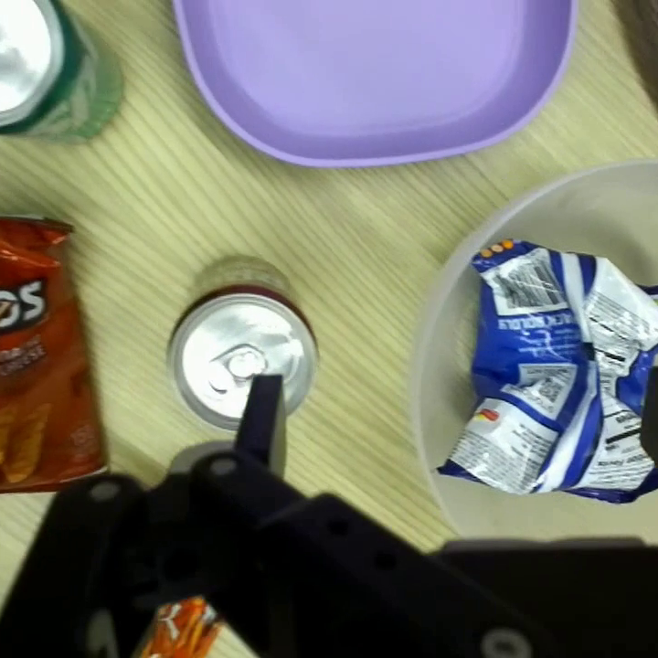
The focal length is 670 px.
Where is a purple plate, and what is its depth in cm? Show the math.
Location: (352, 83)
Edge pixels: (197, 83), (557, 83)
Span in the image = 557 - 197 = 360 px
Actual span ≈ 16.8 cm
Depth = focal length × actual span / span in the image = 670 × 16.8 / 360 = 31.3 cm
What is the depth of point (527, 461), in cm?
31.8
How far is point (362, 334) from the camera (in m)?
0.361
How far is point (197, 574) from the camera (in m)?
0.106
